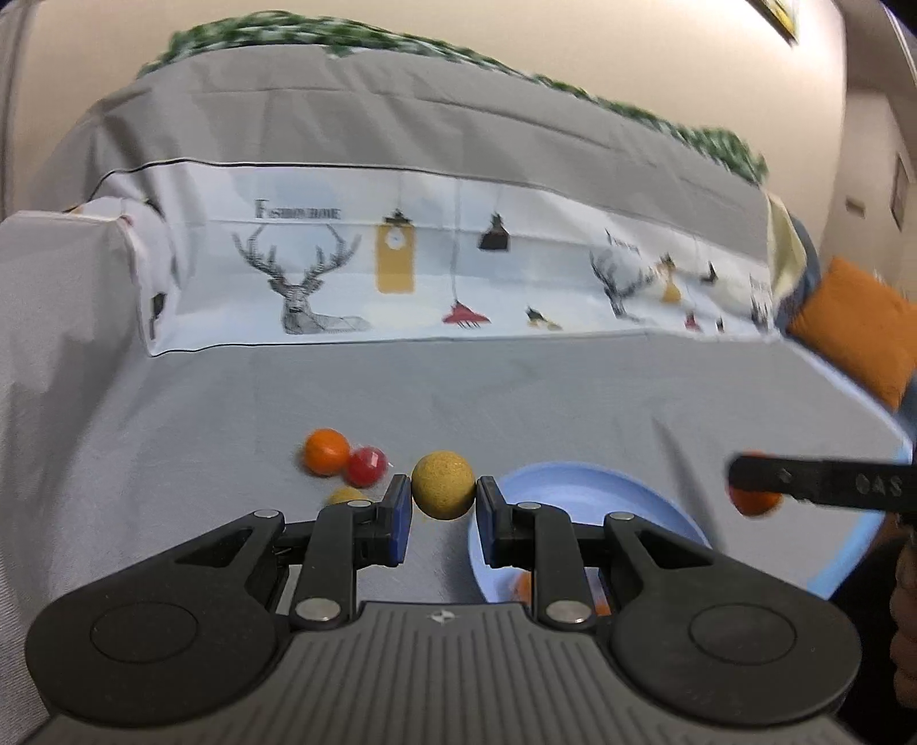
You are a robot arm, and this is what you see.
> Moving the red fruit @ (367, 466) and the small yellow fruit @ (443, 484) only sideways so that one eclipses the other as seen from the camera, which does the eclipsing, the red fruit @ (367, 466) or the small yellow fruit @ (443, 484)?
the small yellow fruit
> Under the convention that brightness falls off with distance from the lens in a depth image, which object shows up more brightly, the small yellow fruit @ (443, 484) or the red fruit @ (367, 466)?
the small yellow fruit
